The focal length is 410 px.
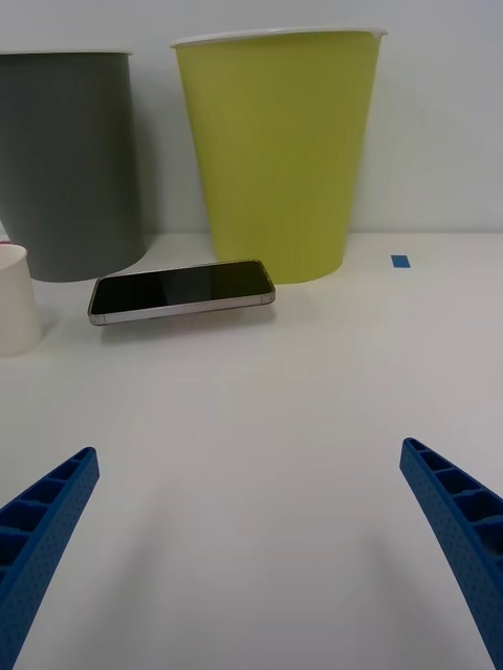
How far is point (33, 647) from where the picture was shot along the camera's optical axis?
0.570 ft

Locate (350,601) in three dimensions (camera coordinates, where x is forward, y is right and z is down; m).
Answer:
(0.183, 0.045, 0.119)

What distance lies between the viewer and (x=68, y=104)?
387mm

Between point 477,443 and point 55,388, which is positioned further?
point 55,388

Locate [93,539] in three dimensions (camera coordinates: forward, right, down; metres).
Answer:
(0.213, -0.082, 0.107)

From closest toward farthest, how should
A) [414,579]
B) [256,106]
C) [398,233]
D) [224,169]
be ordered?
[414,579], [256,106], [224,169], [398,233]

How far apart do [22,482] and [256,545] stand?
0.147 metres

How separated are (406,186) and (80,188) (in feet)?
1.335

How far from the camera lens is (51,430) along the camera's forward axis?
0.924 ft

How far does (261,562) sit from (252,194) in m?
0.321

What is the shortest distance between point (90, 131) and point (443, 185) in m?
0.436

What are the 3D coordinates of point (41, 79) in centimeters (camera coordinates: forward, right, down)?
(36.6, -18.8, -23.2)

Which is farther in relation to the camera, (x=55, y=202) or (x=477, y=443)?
(x=55, y=202)

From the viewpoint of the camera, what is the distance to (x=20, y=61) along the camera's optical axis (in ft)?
1.161

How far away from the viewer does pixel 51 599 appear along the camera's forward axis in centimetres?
18.9

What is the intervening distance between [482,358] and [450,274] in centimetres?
16.0

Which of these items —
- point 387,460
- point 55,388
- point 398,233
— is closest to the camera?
point 387,460

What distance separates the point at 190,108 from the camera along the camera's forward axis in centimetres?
39.6

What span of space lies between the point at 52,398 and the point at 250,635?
0.219 m

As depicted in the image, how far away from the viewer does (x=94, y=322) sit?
13.47 inches

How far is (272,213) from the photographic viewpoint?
409 millimetres

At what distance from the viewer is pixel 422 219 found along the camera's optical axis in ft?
1.859

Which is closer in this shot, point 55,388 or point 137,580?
point 137,580
